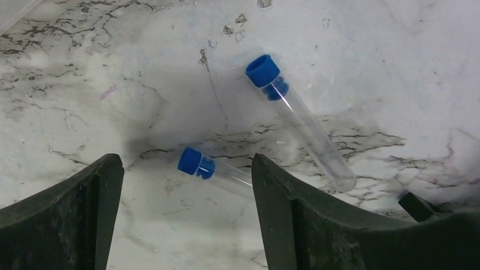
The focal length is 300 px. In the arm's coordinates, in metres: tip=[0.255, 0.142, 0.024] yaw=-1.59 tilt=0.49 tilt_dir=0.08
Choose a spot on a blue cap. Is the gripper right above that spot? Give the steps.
Blue cap: at (261, 69)
Where the gripper would land: (187, 153)
Offset right in the image ≈ 0.034 m
Offset up in the image ≈ 0.044 m
Image right, in the arm's axes = (cos(yaw), sin(yaw)) = (cos(-1.59), sin(-1.59)) = (-0.019, -1.000)
Image up, in the arm's axes = (-sin(yaw), cos(yaw)) = (1.000, -0.019)
Move = offset right × image right + offset up × image up = 0.034 × (-0.019, -1.000) + 0.044 × (1.000, -0.019) = (0.043, -0.035) m
New position = tip + move = (0.255, 0.142) + (0.043, -0.035) = (0.298, 0.107) m
Distance to move = √(0.043² + (-0.035)²) = 0.055 m
Lined up (within 0.02 m)? 0.055 ≥ 0.02, so no
